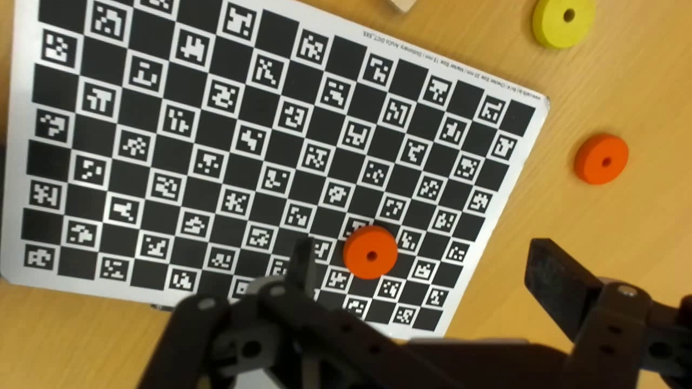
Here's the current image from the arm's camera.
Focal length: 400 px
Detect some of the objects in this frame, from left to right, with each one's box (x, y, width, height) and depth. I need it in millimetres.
1. checkerboard calibration board: [0, 0, 548, 338], 224 mm
2. orange disc: [343, 225, 54, 54], 268 mm
3. yellow disc: [533, 0, 62, 49], 237 mm
4. orange disc: [574, 134, 55, 51], 284 mm

